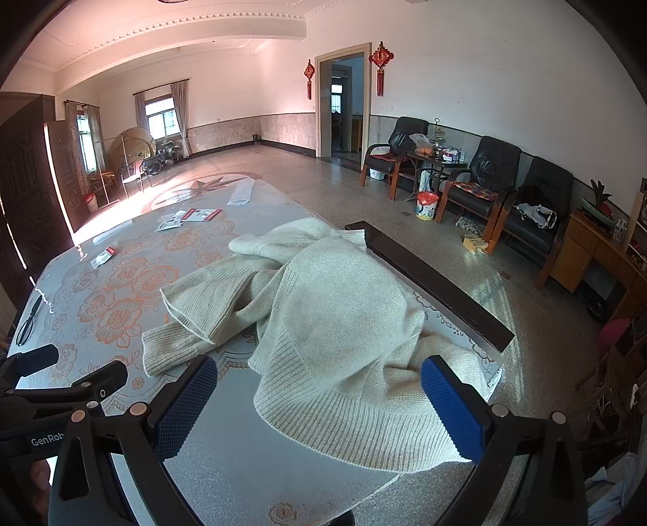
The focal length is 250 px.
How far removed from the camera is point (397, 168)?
2.568 meters

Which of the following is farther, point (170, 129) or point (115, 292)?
point (170, 129)

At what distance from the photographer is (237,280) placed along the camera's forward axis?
320 millimetres

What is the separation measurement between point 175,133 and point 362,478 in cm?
709.2

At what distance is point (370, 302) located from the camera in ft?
0.817

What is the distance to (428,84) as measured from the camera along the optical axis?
6.932 feet

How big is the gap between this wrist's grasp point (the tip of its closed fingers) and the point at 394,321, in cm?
13.1

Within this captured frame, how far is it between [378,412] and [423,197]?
2.549m

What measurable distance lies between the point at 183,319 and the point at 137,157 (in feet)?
20.699

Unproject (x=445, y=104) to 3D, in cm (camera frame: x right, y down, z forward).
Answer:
(148.6, -210.0, 209.4)

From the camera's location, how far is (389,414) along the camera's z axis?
0.207 metres

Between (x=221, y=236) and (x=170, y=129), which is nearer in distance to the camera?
(x=221, y=236)

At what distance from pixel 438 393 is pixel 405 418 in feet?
0.485

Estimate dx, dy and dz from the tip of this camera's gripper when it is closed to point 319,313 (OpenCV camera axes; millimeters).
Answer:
(0, -6, 134)

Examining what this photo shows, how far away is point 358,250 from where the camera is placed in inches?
11.19

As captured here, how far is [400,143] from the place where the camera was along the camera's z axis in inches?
105.06

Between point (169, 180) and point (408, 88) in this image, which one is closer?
point (408, 88)

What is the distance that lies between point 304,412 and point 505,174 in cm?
272.4

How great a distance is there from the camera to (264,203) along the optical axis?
68.8 cm

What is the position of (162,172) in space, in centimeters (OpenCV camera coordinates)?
(-360.2, -257.6, 458.1)

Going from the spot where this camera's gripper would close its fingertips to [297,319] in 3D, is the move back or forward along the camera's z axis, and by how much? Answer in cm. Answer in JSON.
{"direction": "forward", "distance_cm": 13.2}

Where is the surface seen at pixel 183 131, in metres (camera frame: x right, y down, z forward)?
(-3.396, -3.844, 4.800)

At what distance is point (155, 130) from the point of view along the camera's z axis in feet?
14.369

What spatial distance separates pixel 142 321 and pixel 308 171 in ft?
12.612

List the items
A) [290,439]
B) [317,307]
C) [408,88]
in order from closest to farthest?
[290,439]
[317,307]
[408,88]

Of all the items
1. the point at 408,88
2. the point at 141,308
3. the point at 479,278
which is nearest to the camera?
the point at 141,308

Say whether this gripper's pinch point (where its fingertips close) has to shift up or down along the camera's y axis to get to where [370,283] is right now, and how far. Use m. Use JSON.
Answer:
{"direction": "up", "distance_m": 0.038}
